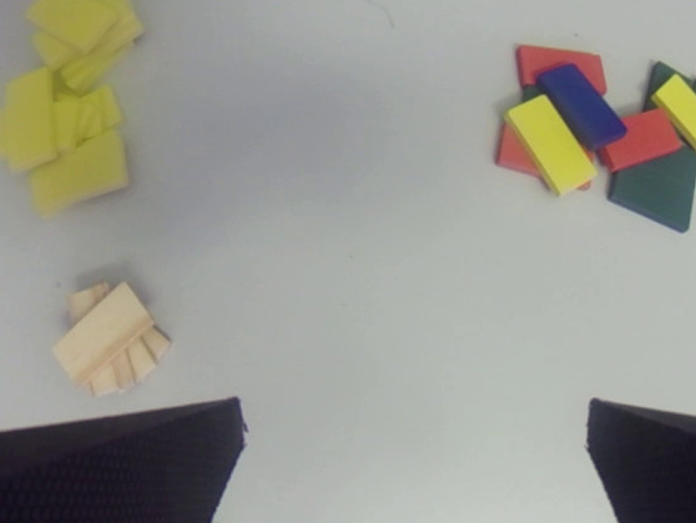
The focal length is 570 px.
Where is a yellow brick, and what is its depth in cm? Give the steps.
Position in the image: (563, 160)
Edges: (523, 102), (579, 186)
Size in the image = sqrt((579 - 523)^2 + (186 - 102)^2) = 101 px
Actual size ≈ 4.3 cm
Distance = focal length * actual size / size in the image = 570 * 4.3 / 101 = 24.3 cm
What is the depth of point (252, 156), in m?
0.223
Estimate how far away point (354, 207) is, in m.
0.225
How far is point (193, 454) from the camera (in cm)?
9.0
